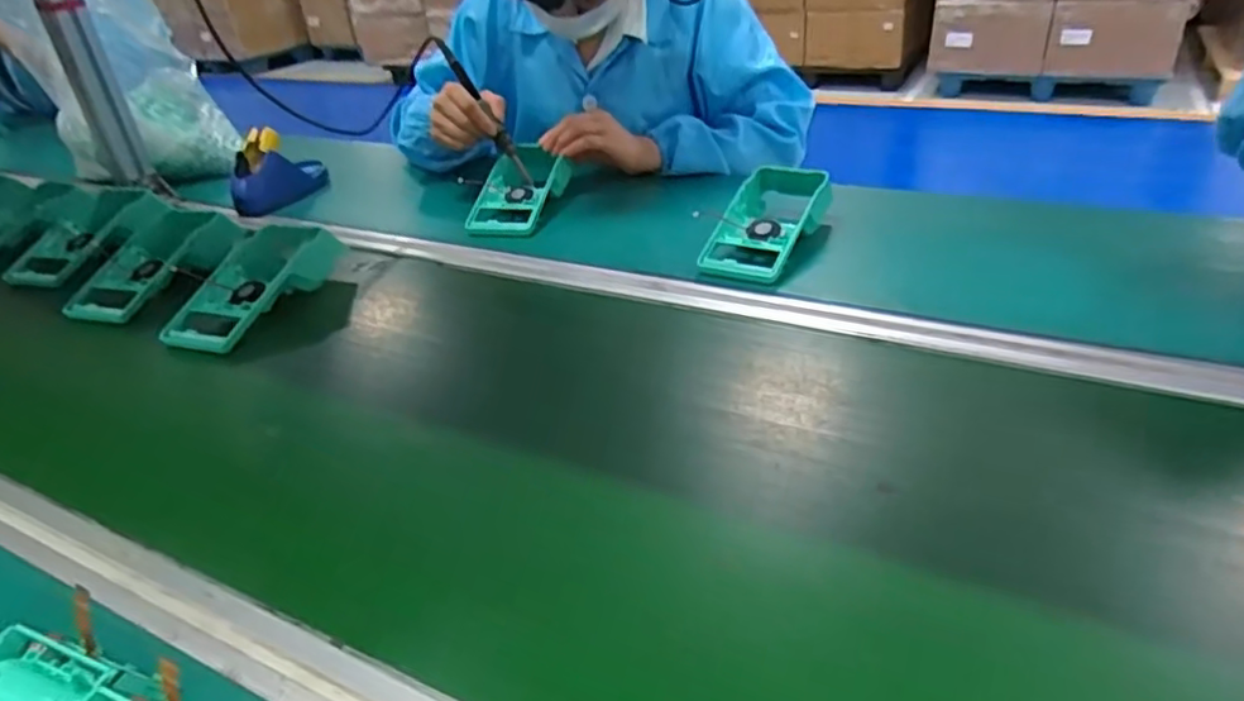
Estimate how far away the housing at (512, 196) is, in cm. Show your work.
Edge pixels: (536, 145), (489, 235)
True size ≈ 12.3 cm
Size in pixels = sqrt((536 - 489)^2 + (235 - 145)^2) = 102 px
Focal length ≈ 760 px
Distance from the camera = focal length * true size / size in pixels = 760 * 12.3 / 102 = 91.6 cm
